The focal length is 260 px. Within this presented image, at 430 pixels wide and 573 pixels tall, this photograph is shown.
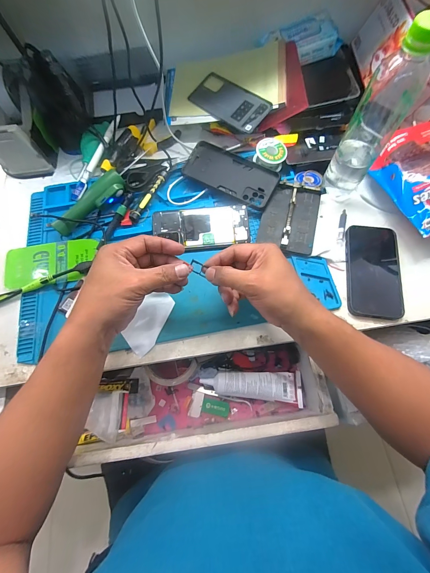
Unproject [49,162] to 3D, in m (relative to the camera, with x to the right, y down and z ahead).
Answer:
(-0.312, -0.235, 0.489)

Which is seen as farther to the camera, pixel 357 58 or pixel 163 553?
pixel 357 58

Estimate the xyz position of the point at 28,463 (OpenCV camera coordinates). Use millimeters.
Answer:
(-183, 174, 254)

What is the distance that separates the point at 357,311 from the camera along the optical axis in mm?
371

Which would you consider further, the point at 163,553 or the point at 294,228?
the point at 294,228

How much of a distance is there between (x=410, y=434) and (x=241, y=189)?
403mm

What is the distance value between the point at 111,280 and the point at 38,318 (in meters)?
0.202

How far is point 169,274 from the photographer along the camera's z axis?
1.010ft

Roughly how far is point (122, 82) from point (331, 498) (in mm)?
790

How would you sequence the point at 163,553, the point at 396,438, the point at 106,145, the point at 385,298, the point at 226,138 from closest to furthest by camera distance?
the point at 163,553 → the point at 396,438 → the point at 385,298 → the point at 106,145 → the point at 226,138

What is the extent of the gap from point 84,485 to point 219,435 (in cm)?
95.8

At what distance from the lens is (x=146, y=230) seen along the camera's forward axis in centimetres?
43.6

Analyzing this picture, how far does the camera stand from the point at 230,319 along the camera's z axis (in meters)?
0.382

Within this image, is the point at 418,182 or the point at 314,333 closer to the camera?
the point at 314,333

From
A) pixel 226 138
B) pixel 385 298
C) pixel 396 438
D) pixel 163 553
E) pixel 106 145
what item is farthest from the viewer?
pixel 226 138

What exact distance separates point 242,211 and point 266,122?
0.638ft

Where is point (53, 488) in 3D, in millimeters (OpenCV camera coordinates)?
(-180, 224, 288)

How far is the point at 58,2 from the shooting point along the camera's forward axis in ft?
1.479

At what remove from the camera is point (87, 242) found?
0.432 meters

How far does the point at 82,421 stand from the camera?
0.310 meters

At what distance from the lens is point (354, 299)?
0.376m

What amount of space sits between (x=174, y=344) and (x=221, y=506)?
19.6 cm

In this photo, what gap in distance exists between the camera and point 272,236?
420 mm
